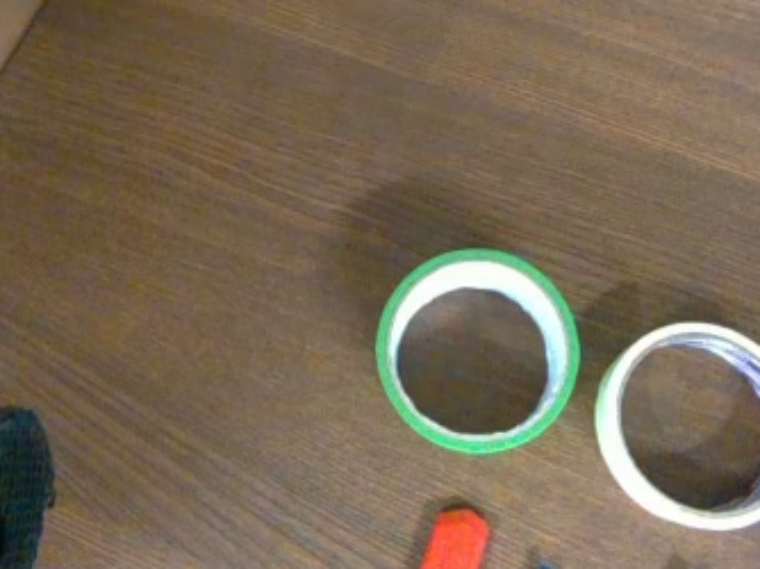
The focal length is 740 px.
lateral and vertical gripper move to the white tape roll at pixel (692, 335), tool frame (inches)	right by 5 / down by 6
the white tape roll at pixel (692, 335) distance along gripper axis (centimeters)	22
